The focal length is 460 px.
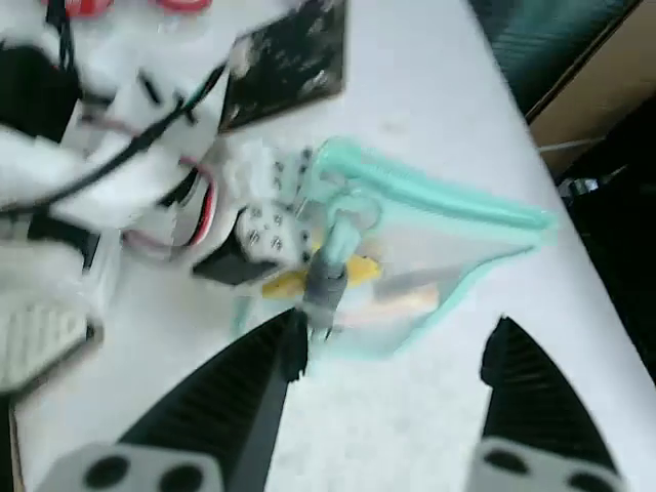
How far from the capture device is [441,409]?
0.38 m

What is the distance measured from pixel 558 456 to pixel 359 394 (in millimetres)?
298

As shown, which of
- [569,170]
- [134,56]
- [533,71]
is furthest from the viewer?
[569,170]

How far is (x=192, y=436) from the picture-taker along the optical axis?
8.5cm

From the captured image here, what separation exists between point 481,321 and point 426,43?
36.0cm

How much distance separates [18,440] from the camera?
27.5 centimetres

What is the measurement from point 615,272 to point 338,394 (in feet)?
1.69

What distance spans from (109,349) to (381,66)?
16.29 inches

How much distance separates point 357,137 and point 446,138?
11.4 centimetres

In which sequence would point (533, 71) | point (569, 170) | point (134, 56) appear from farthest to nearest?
point (569, 170) > point (533, 71) > point (134, 56)

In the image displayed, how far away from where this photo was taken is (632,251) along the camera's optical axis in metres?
0.65

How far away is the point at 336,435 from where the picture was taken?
345mm

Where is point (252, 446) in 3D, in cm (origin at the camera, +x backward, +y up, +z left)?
(-9.1, -3.9, 1.7)

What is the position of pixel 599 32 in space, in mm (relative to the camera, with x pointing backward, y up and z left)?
(-1010, 468, -571)

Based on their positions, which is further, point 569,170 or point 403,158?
point 569,170

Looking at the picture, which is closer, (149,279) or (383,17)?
(149,279)

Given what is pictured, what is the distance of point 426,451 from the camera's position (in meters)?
0.36

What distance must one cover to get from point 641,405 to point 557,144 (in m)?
1.03

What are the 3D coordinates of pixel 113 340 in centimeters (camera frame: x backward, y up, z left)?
(-32.0, -6.5, 15.5)

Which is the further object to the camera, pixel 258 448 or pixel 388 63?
pixel 388 63

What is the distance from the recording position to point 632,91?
4.059 feet

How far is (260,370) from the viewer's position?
108mm

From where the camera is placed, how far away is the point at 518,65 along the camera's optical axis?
3.783ft
